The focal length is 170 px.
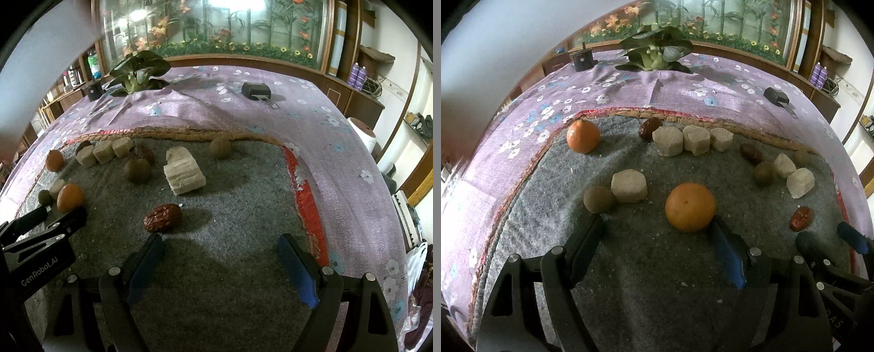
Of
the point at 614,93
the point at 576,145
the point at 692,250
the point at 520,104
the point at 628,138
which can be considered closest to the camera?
the point at 692,250

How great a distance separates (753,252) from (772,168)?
9.3 cm

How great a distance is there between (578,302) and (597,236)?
5.1 cm

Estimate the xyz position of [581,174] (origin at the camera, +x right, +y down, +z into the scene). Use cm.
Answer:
(-6.8, -0.2, 14.4)

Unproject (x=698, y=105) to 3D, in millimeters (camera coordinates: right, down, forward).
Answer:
(63, -105, 224)

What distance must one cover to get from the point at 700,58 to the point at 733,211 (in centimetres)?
53.1

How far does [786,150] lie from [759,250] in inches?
6.51

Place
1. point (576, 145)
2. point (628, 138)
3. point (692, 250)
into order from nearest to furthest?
point (692, 250) → point (576, 145) → point (628, 138)

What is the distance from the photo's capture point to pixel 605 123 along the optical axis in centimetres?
18.4

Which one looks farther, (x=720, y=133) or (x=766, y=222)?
(x=720, y=133)

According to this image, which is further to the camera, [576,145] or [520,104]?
[520,104]

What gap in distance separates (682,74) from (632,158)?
0.783 ft

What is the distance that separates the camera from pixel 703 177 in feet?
0.473

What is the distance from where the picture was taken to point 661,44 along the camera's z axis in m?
0.260

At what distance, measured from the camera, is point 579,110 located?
0.226m

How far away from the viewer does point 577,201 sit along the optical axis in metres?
0.124

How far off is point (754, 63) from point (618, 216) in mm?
1377

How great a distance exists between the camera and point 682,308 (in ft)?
0.263

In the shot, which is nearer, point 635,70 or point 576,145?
point 576,145

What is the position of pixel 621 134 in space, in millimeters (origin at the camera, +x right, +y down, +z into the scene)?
(-37, -47, 177)

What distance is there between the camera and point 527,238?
10.3 cm

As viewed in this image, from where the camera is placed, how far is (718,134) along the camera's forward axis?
0.514 feet

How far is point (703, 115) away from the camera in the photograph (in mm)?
202
